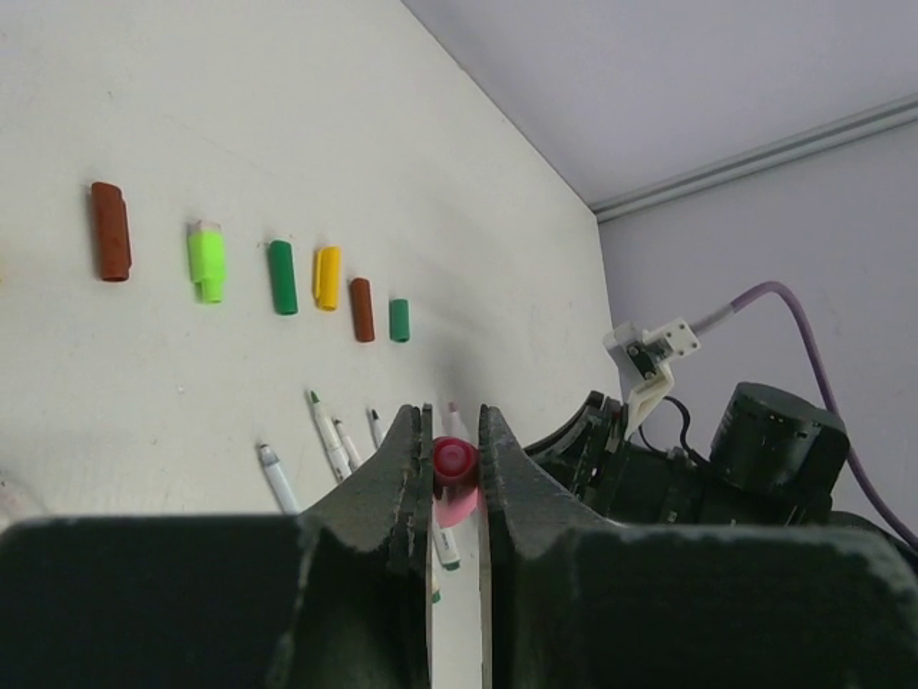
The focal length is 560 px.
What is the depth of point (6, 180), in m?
0.218
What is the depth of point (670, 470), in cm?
37.5
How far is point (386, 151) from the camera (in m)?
0.446
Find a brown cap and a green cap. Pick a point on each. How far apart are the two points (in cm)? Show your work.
Brown cap: at (109, 207), depth ≈ 24.2 cm
Green cap: at (399, 323), depth ≈ 40.2 cm
Offset in the image plane ≈ 11.7 cm
Depth offset = 40.2 - 24.2 = 16.0 cm
Straight-line distance = √(offset in the image plane² + depth offset²) = √(11.7² + 16.0²) = 19.8 cm
